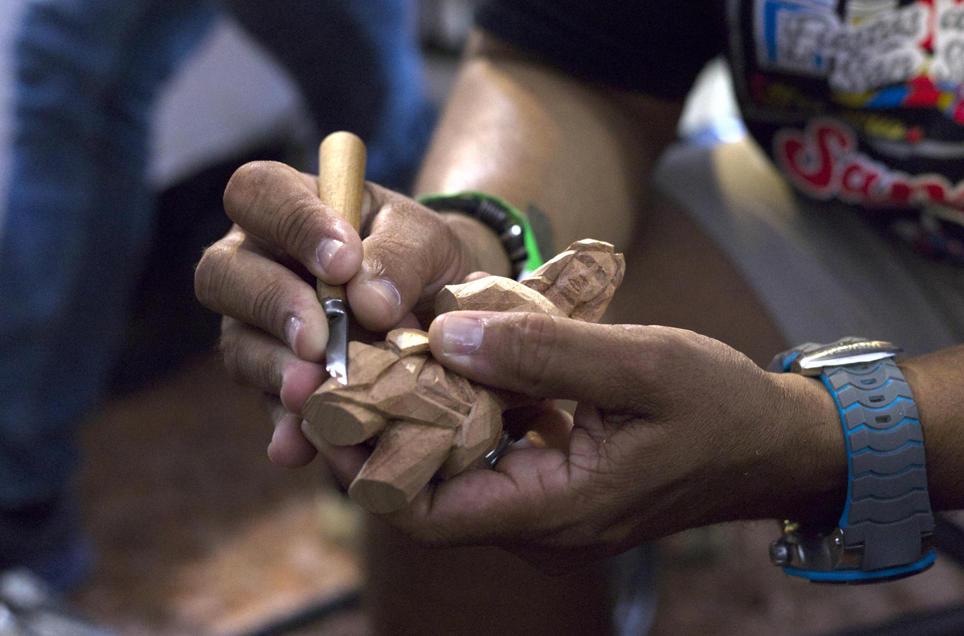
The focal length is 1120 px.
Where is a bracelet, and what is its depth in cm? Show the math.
Location: (495, 223)
Edges: (423, 195), (542, 259)
Apparent span = √((542 - 423)² + (259 - 195)²) = 135 px
Real span ≈ 4.8 cm
Distance = focal length · real span / apparent span = 1120 · 4.8 / 135 = 39.8 cm
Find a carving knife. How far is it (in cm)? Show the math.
Location: (348, 206)
Edges: (335, 378), (342, 131)
Apparent span = √((342 - 335)² + (378 - 131)²) = 247 px
Real span ≈ 7.5 cm
Distance = focal length · real span / apparent span = 1120 · 7.5 / 247 = 34.0 cm
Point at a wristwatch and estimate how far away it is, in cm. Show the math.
Location: (872, 470)
Edges: (863, 339), (867, 582)
Apparent span = √((867 - 863)² + (582 - 339)²) = 243 px
Real span ≈ 6.9 cm
Distance = focal length · real span / apparent span = 1120 · 6.9 / 243 = 31.8 cm
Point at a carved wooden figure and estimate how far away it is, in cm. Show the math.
Location: (438, 395)
Edges: (348, 491), (608, 245)
Apparent span = √((608 - 348)² + (491 - 245)²) = 358 px
Real span ≈ 9.6 cm
Distance = focal length · real span / apparent span = 1120 · 9.6 / 358 = 30.0 cm
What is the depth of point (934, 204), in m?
0.42
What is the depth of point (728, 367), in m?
0.31
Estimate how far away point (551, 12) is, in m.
0.49
